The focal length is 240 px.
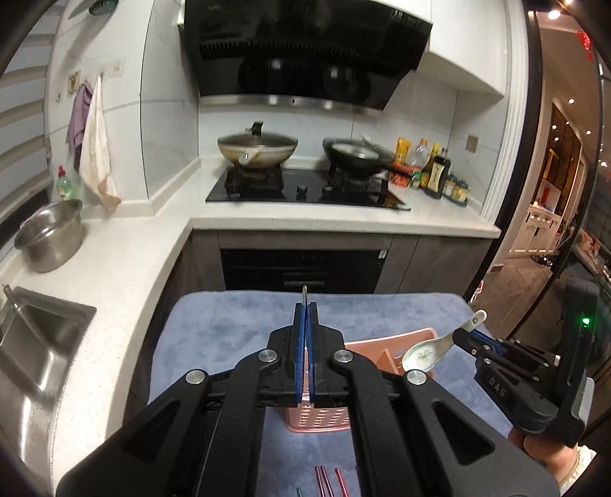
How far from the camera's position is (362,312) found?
1.544 feet

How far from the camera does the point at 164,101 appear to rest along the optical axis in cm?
56.2

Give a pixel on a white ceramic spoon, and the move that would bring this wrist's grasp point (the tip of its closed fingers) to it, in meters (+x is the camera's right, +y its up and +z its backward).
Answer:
(424, 353), offset (0.142, -0.092, -0.106)

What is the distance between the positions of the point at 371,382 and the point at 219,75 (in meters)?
1.111

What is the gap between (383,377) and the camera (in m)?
0.072

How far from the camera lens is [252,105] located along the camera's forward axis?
3.181ft

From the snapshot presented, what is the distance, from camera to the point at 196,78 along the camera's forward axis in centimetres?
73.7

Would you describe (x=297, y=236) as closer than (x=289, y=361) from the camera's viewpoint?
No

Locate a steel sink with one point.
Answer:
[30, 351]

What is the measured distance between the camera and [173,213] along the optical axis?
0.639 m

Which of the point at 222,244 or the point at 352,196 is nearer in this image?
the point at 222,244

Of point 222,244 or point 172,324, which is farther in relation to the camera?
point 222,244

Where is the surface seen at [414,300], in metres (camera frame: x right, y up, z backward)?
(0.260, -0.126, -0.511)

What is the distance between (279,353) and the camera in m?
0.084

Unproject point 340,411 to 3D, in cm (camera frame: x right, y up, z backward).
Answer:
(3.9, -18.3, -21.5)

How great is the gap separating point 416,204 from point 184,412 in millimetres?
1049

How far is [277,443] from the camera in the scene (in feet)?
0.778

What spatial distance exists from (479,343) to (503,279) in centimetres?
267.2

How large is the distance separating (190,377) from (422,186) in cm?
129.3
